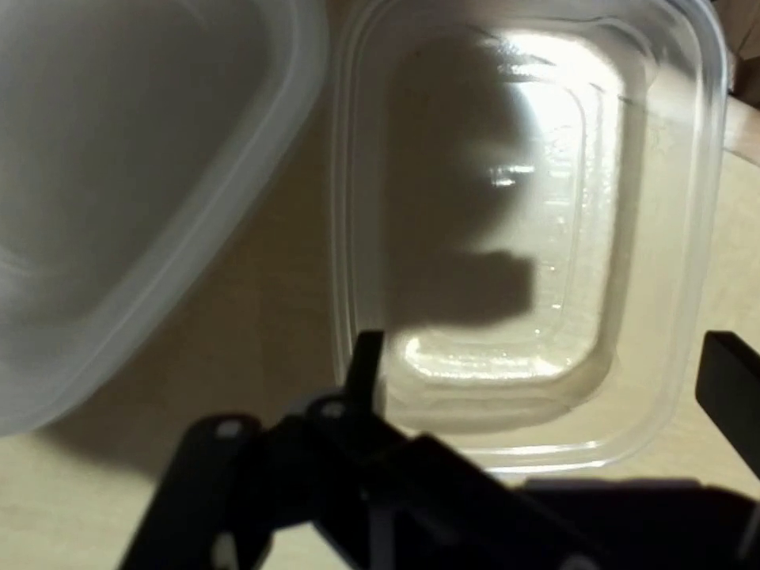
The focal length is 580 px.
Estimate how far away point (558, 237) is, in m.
0.286
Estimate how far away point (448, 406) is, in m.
0.308
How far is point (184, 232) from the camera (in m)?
0.235
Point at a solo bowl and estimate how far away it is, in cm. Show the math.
Pixel: (554, 268)
Opposite edges: (332, 239), (708, 239)
Span in the image = 708 − 332 = 376 px
Actual span ≈ 18.7 cm
Distance from the camera = focal length × actual span ÷ span in the image = 580 × 18.7 ÷ 376 = 28.8 cm
